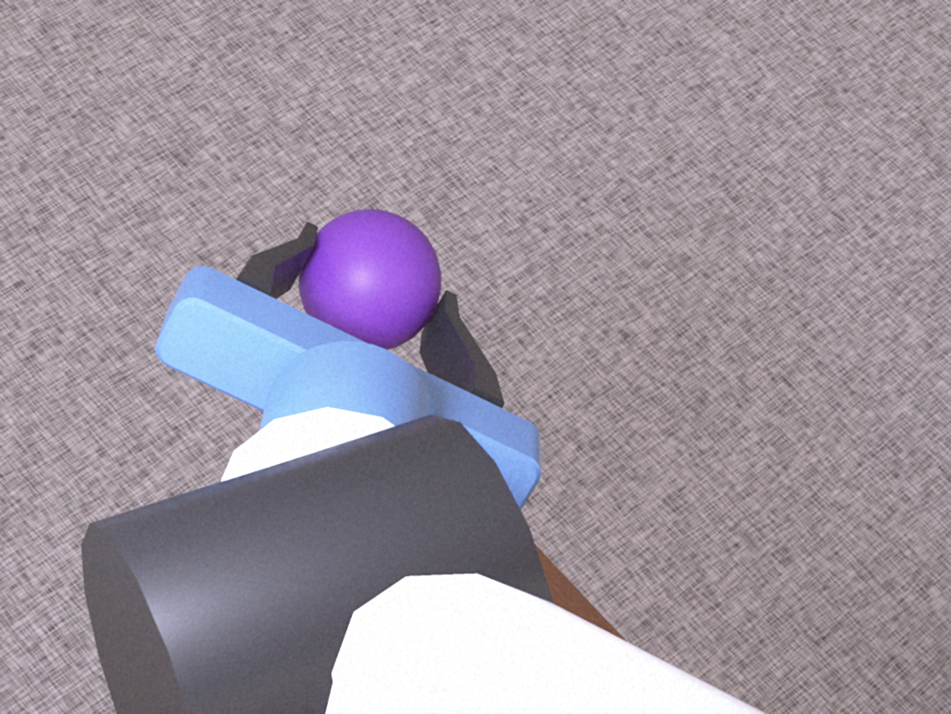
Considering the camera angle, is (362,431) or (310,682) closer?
(310,682)

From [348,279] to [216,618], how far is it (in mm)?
286

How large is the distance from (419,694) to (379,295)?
0.297 metres

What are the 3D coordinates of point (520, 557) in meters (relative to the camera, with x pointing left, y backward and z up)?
(-0.013, -0.681, -0.057)

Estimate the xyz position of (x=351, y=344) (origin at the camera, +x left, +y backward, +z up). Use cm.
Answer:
(4.3, -82.2, 0.4)

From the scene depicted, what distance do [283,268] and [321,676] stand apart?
269mm

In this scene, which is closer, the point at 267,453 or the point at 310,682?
the point at 310,682

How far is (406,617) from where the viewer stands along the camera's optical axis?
2.161ft

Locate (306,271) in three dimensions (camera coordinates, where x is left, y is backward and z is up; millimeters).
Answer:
(66, -932, 33)

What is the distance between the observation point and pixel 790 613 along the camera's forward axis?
2071 mm

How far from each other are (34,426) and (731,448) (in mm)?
619

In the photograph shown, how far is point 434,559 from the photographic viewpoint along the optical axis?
0.673 m

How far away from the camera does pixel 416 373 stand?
82.8 cm

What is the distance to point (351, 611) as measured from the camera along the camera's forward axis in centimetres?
66.3

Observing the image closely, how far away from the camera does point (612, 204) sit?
2.285 meters

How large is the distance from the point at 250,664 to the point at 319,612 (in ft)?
0.079

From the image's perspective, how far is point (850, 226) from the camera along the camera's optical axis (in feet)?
7.608

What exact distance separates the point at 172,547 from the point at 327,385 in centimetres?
14.0

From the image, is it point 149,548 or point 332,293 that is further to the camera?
point 332,293

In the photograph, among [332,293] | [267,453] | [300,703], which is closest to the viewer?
[300,703]

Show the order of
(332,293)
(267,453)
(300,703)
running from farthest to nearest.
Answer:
(332,293) → (267,453) → (300,703)

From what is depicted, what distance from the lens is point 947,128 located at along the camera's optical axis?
2.409 meters

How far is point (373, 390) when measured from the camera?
0.794 metres
